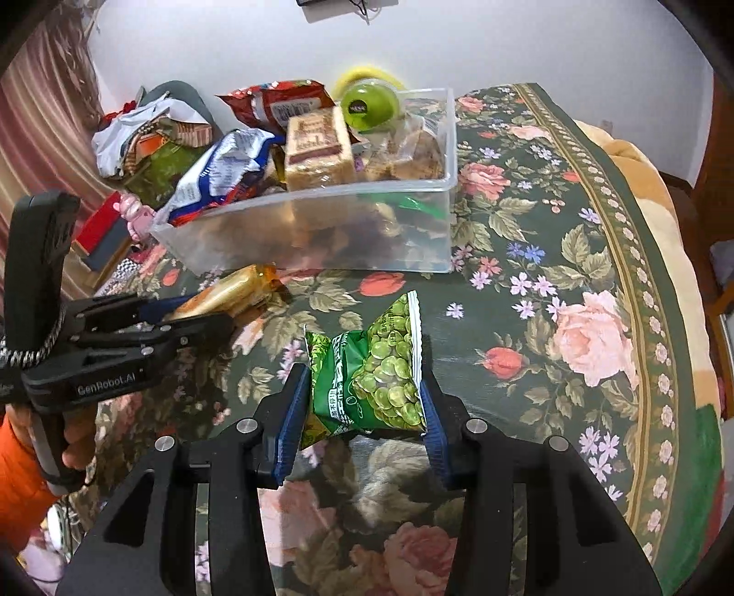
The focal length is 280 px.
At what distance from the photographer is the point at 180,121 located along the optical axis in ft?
3.327

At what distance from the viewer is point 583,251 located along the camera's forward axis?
0.138 m

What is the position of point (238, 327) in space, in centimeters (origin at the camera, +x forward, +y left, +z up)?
(18.5, 8.4, -1.6)

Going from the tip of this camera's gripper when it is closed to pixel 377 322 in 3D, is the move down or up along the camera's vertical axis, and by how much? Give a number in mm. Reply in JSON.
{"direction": "up", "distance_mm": 29}

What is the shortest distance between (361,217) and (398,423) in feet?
0.331

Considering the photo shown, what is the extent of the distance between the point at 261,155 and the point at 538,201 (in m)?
0.209

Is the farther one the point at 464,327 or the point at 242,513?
the point at 464,327

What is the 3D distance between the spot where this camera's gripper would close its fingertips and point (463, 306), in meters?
0.069

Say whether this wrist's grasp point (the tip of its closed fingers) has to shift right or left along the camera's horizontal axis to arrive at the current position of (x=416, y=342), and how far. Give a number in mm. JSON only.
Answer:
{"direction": "right", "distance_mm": 20}

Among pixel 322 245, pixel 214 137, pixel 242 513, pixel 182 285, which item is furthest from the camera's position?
pixel 214 137

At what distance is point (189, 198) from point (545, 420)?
0.251m

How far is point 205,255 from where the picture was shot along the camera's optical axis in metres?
0.219

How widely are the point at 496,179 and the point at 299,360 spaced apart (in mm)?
208

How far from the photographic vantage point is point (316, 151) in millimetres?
136

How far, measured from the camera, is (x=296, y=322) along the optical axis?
173 mm

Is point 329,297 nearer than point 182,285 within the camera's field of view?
Yes

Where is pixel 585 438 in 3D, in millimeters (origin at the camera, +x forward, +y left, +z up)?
(87, -102, -61)

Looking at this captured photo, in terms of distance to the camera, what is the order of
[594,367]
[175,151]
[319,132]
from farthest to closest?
[175,151], [319,132], [594,367]

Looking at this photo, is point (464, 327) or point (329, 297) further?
point (329, 297)

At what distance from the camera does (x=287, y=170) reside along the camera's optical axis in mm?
135

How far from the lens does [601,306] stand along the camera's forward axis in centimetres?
11.6

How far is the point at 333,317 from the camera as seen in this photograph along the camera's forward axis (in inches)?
6.64

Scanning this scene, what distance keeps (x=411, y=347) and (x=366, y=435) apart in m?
0.051

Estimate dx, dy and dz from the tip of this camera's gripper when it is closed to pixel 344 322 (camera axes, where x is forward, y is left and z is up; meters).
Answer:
(0.035, 0.009, 0.026)

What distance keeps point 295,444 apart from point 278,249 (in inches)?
5.54

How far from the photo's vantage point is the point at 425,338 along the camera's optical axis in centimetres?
14.4

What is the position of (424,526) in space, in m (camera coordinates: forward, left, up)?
(0.092, -0.028, -0.095)
